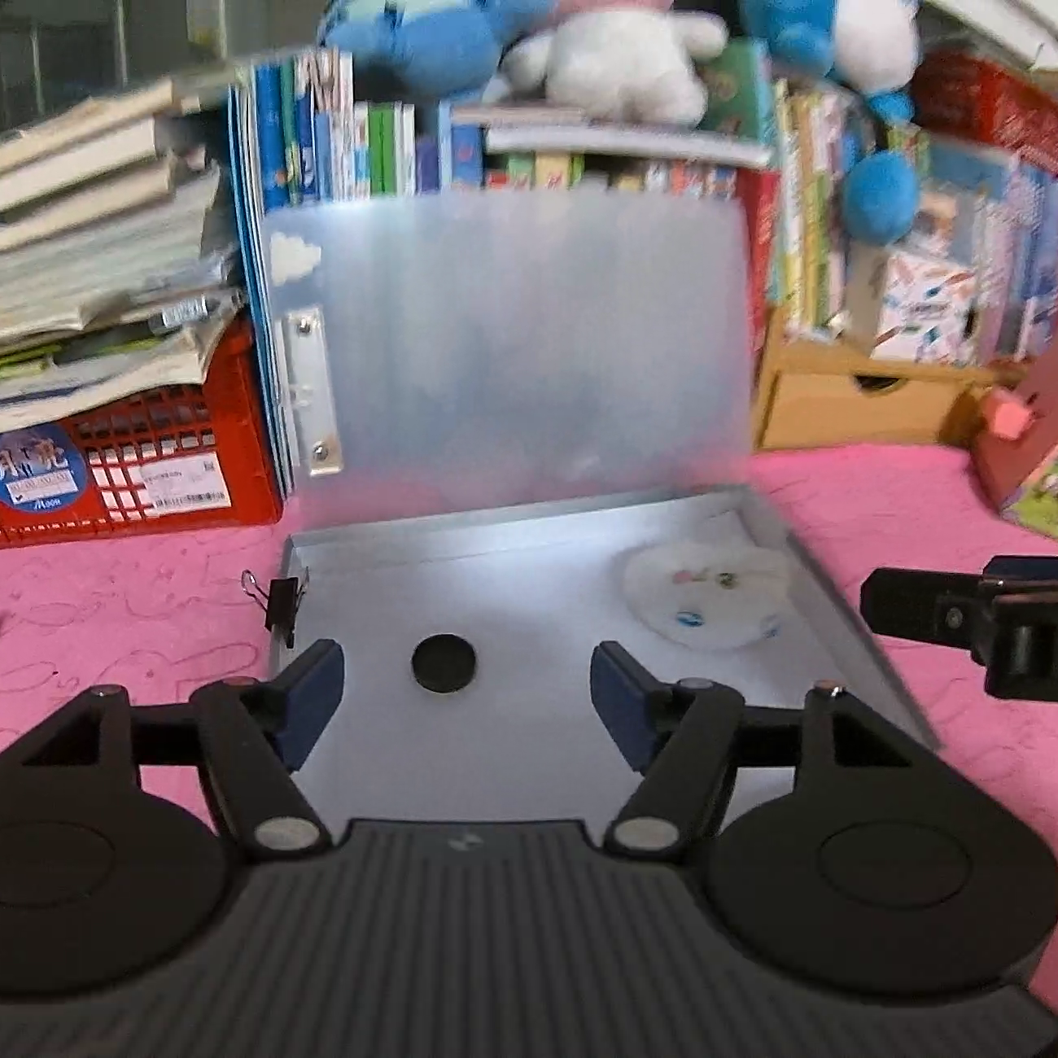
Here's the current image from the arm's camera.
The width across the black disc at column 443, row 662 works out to 3.2 cm.
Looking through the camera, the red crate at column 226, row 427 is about 36.4 cm away.
